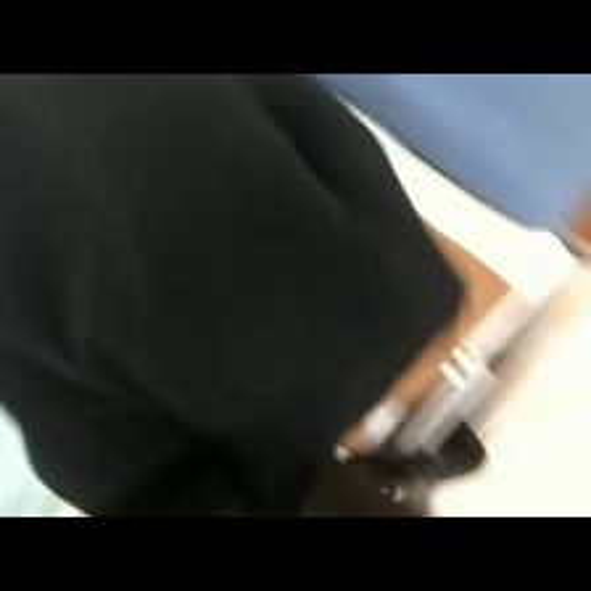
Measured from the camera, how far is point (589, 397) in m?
0.49
